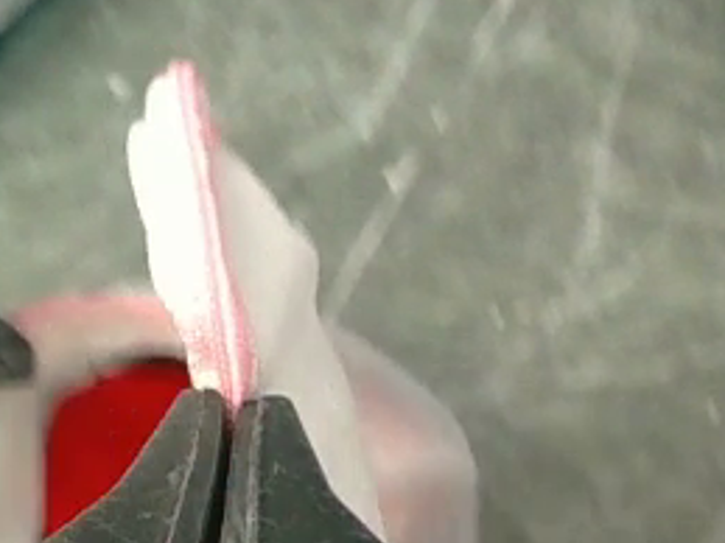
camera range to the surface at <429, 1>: 62.1 cm
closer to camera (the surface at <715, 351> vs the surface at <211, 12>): the surface at <715, 351>
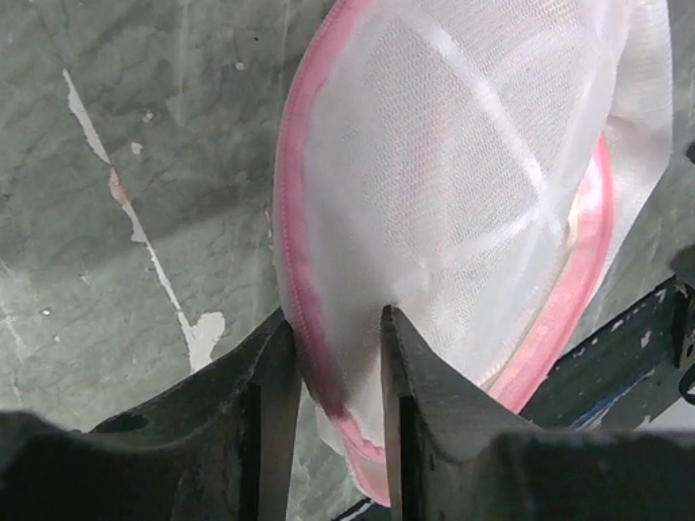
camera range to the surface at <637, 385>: 37.5 cm
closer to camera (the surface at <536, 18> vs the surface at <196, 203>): the surface at <536, 18>
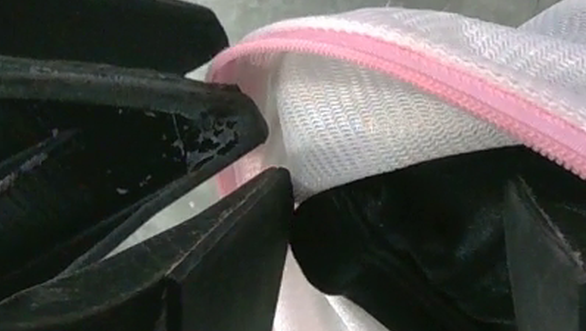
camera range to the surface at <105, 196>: 13.5 cm
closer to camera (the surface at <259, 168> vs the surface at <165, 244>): the surface at <165, 244>
